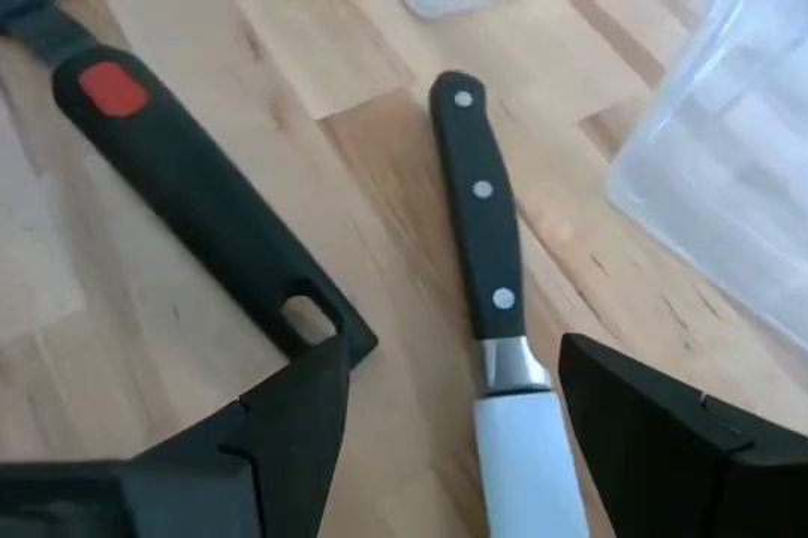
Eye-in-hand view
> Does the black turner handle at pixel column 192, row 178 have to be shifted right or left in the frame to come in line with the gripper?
right
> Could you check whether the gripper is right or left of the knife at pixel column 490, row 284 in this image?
left
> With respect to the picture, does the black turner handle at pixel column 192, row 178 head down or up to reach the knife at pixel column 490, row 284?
down
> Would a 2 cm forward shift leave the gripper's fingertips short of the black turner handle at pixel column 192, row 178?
Yes.
